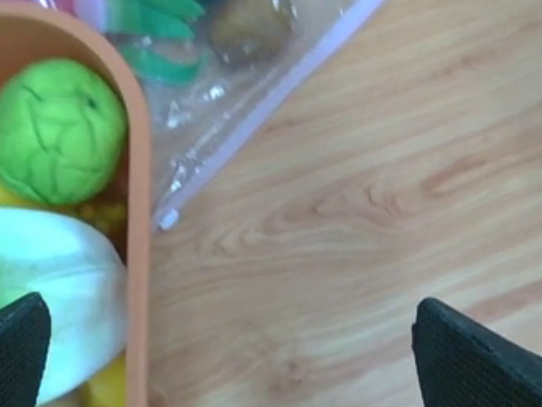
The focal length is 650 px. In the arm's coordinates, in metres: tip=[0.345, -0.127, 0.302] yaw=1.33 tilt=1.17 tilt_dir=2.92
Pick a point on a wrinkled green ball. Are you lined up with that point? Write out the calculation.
Wrinkled green ball: at (53, 127)
Spot straight below the gripper: (244, 394)
Error right in the picture: about -0.084 m
Error up in the picture: about 0.104 m
Picture right, in the arm's axes = (cos(yaw), sin(yaw)) = (cos(1.33), sin(1.33)) = (0.238, 0.971)
Picture up, in the arm's axes = (-sin(yaw), cos(yaw)) = (-0.971, 0.238)
Move = error right * picture right + error up * picture up = -0.084 * (0.238, 0.971) + 0.104 * (-0.971, 0.238) = (-0.121, -0.057) m
New position = tip + move = (0.345, -0.127) + (-0.121, -0.057) = (0.224, -0.184) m
Length of the move = sqrt((-0.121)^2 + (-0.057)^2) = 0.134 m
Lined up (within 0.02 m)? 0.134 >= 0.02, so no
